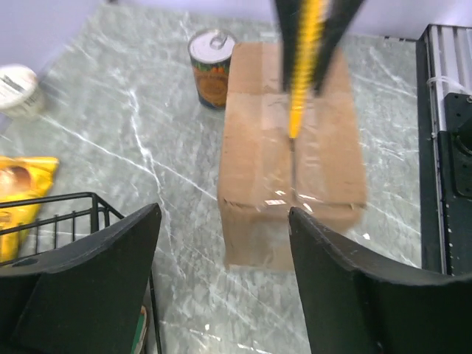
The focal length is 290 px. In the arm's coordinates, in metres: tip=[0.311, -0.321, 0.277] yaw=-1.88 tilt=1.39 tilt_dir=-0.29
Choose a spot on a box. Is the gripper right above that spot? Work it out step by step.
Box: pixel (256, 199)
Spot straight below the gripper: (244, 290)
Gap right in the image ≈ 0.017 m
Gap up in the image ≈ 0.024 m
Image right, in the arm's axes = (cos(yaw), sin(yaw)) = (cos(-1.88), sin(-1.88)) = (-0.304, -0.953)
Image up, in the arm's axes = (-sin(yaw), cos(yaw)) = (0.953, -0.304)
Move = gap right × image right + gap up × image up = 0.017 × (-0.304, -0.953) + 0.024 × (0.953, -0.304) = (0.018, -0.023) m
New position = tip + move = (0.311, -0.321) + (0.018, -0.023) = (0.329, -0.344) m
Distance to move = √(0.018² + (-0.023)²) = 0.029 m
Lined up (within 0.02 m)? 0.029 ≥ 0.02, so no
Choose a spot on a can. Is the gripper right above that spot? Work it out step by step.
Can: pixel (210, 47)
Spot straight below the gripper: (244, 290)
Gap right in the image ≈ -0.046 m
Gap up in the image ≈ 0.325 m
Image right, in the arm's axes = (cos(yaw), sin(yaw)) = (cos(-1.88), sin(-1.88)) = (-0.304, -0.953)
Image up, in the arm's axes = (-sin(yaw), cos(yaw)) = (0.953, -0.304)
Move = gap right × image right + gap up × image up = -0.046 × (-0.304, -0.953) + 0.325 × (0.953, -0.304) = (0.324, -0.055) m
New position = tip + move = (0.311, -0.321) + (0.324, -0.055) = (0.635, -0.376) m
Distance to move = √(0.324² + (-0.055)²) = 0.329 m
Lined up (within 0.02 m)? 0.329 ≥ 0.02, so no
